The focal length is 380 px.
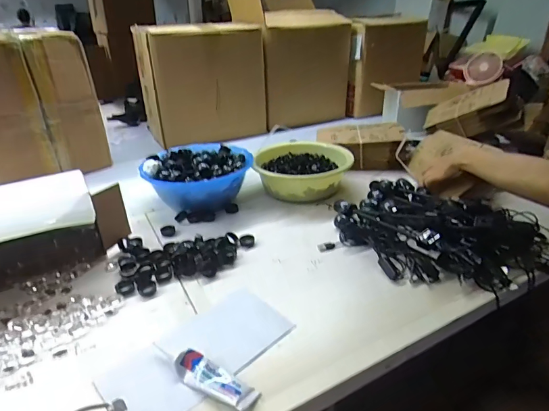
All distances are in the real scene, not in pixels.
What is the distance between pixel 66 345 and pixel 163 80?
805 millimetres

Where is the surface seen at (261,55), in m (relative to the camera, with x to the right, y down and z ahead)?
(-0.039, -0.465, 1.162)

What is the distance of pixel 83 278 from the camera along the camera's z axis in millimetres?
624

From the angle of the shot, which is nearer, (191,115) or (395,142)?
(395,142)

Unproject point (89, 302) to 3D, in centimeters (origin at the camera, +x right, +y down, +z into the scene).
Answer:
(-27.6, 14.5, 56.0)

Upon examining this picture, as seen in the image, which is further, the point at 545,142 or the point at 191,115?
the point at 191,115

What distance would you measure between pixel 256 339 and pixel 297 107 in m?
1.077

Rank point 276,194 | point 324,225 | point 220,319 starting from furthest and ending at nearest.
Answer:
1. point 276,194
2. point 324,225
3. point 220,319

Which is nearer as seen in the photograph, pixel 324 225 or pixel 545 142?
pixel 324 225

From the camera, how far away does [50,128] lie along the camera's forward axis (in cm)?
92.6

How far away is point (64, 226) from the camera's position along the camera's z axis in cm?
57.8

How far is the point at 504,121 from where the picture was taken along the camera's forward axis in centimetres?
104.2

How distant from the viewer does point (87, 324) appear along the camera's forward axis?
52.8cm

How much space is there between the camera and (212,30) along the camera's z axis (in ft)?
3.514

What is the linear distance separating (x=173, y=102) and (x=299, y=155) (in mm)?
441

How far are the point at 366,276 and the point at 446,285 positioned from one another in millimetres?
120

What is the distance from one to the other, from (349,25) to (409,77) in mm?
403

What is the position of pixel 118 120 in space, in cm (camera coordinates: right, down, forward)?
(-59.2, -32.3, 142.7)

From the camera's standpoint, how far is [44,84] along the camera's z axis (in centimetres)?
89.1

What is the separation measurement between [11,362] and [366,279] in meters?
0.503

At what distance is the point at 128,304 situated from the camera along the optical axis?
562 mm

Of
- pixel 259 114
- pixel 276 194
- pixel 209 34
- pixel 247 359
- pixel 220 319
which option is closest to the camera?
pixel 247 359

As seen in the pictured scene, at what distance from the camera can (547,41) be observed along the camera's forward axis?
155.0 cm
